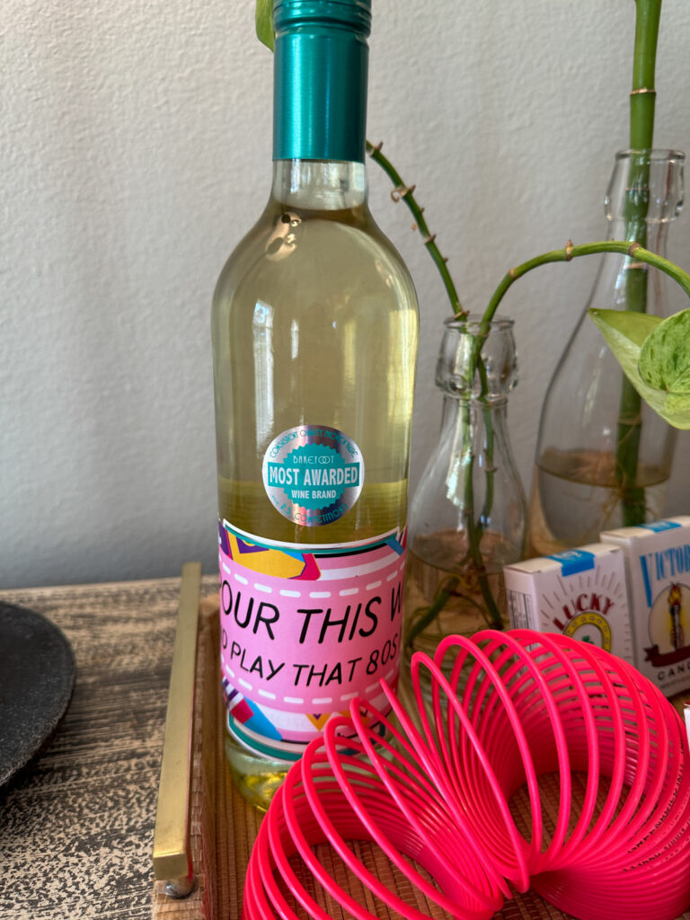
Q: From end to end, how long is the small glass bottle vase located at [465, 495]? Use cm.
A: 17.2 cm
Q: Quick check: width of the pink wine label? Use cm.
A: 8.9 cm
Q: From the white cardboard box located at [574, 597], how far is the gold metal handle located at [179, 747]? Use cm.
A: 17.8 cm
